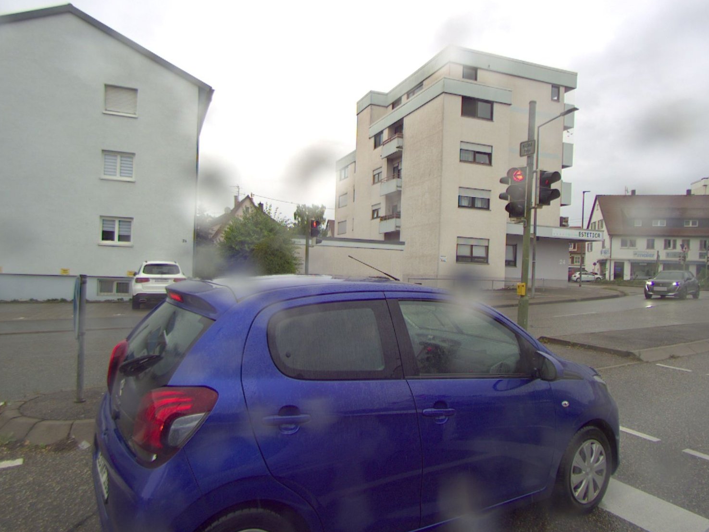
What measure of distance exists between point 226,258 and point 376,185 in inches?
842

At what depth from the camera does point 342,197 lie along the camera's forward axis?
164ft

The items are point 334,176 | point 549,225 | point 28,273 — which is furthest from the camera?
point 334,176

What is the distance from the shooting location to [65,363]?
1826 cm

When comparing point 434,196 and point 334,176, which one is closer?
point 434,196

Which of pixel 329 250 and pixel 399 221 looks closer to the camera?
pixel 329 250

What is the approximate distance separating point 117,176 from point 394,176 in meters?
19.9

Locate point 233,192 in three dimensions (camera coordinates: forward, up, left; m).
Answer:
(67.54, 10.19, 17.56)

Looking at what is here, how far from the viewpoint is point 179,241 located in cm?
2013

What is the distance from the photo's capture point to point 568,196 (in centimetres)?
3622

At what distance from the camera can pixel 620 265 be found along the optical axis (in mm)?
70428

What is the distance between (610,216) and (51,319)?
73.9m

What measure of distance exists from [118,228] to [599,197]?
73.2 metres

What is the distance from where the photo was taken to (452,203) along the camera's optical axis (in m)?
30.1

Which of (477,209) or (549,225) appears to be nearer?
(477,209)

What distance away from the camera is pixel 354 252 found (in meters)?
20.3

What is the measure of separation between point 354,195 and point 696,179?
66.2 meters

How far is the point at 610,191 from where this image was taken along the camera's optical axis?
247ft

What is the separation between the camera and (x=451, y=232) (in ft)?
98.6

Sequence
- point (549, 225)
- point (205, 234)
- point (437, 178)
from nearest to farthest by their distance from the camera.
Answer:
point (437, 178)
point (549, 225)
point (205, 234)

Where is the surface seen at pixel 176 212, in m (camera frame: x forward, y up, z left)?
(20.07, 2.23, 7.73)

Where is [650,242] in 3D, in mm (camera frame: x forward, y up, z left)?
(70015, 3186, -41682)

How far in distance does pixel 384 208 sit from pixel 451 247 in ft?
26.9
